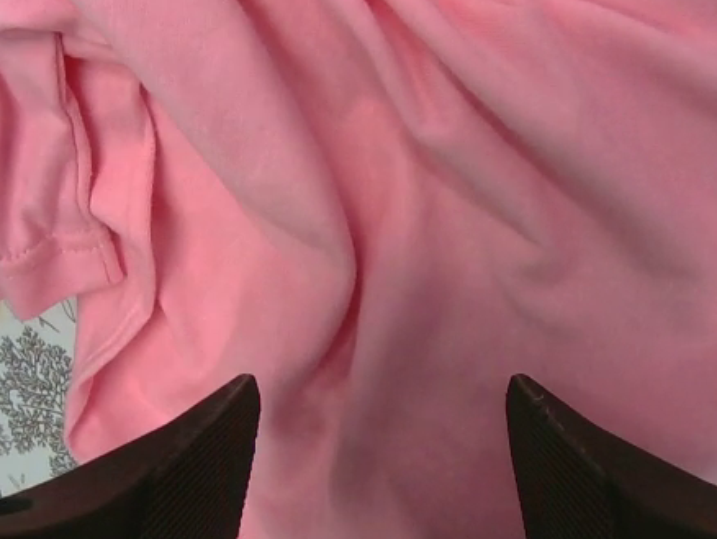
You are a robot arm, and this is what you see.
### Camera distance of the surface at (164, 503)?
86 mm

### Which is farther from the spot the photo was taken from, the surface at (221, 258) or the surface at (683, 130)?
the surface at (221, 258)

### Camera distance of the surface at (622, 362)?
142 mm

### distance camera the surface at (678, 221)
130 mm

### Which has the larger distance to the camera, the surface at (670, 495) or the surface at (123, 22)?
the surface at (123, 22)

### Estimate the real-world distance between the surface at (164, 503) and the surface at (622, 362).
104 mm

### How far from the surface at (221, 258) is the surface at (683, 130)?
122 mm

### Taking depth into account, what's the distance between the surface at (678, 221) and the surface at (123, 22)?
117 mm

